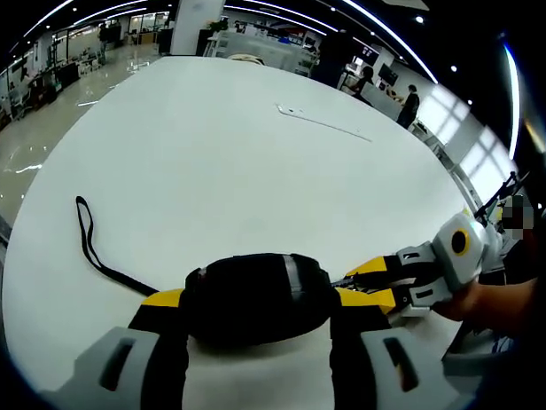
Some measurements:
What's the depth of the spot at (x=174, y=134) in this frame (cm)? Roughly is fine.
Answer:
23
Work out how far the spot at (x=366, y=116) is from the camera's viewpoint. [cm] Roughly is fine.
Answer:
70
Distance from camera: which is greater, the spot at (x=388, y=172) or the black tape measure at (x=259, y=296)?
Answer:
spot at (x=388, y=172)
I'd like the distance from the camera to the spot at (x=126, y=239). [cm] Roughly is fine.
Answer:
13
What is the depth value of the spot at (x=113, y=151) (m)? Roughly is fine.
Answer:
0.18
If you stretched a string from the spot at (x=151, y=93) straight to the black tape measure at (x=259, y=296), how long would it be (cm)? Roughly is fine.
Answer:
45
